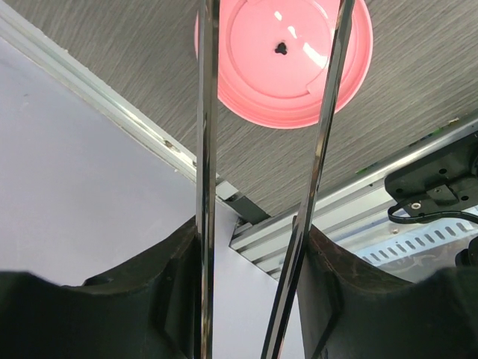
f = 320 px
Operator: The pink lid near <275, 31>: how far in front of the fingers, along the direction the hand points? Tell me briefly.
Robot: 0.146 metres or so.
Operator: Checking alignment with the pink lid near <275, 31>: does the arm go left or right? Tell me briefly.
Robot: Should be right.
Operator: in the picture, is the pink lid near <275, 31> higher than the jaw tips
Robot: Yes.
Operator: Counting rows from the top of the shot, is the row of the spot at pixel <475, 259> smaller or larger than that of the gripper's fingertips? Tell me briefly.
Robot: The row number is larger for the spot at pixel <475, 259>.
